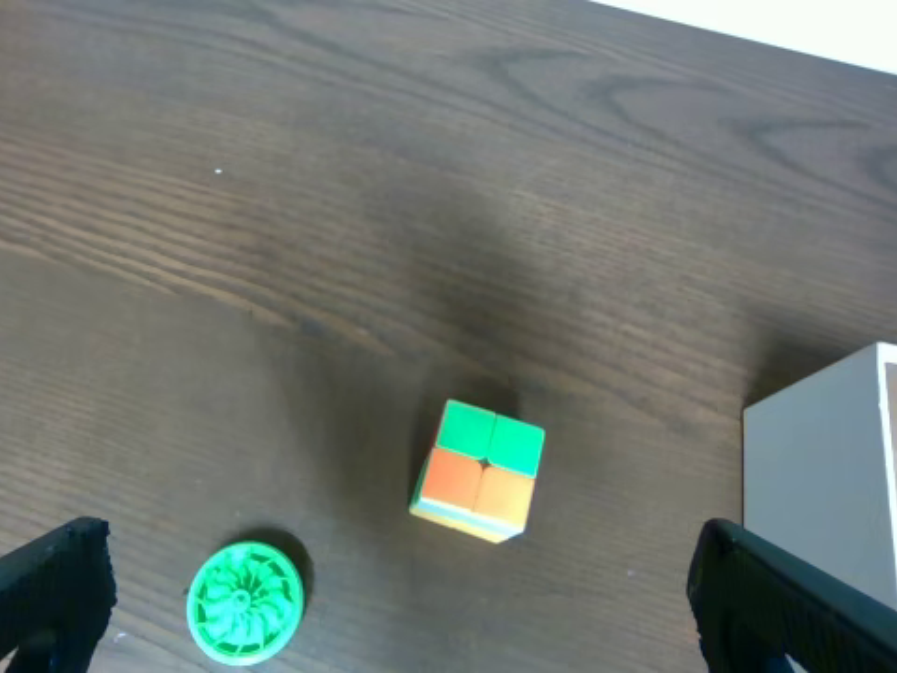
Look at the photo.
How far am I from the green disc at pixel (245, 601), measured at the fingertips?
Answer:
207 millimeters.
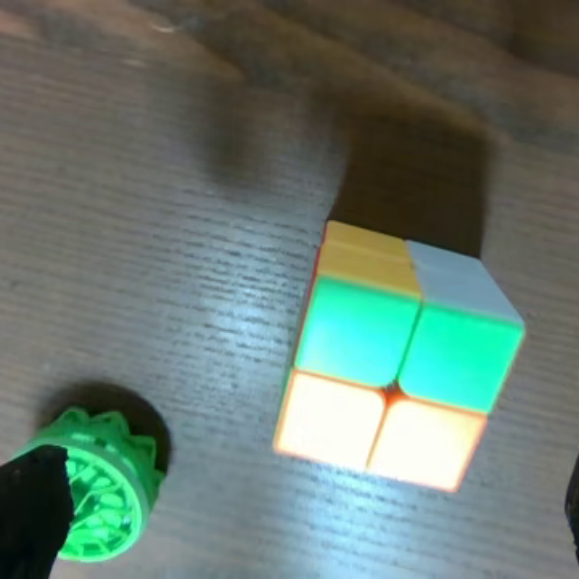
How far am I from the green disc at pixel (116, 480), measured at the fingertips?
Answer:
105 millimeters.
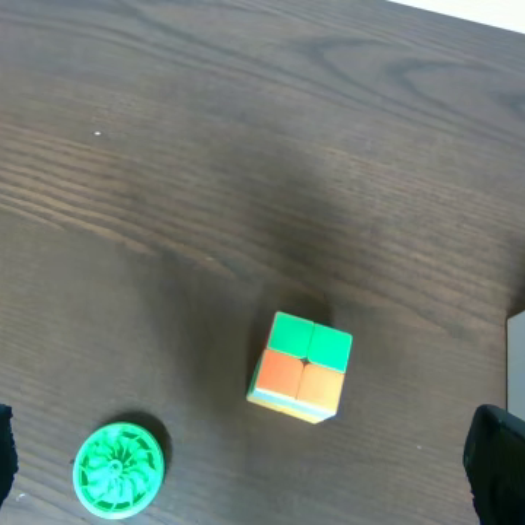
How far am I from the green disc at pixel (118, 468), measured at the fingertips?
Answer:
207 millimeters.
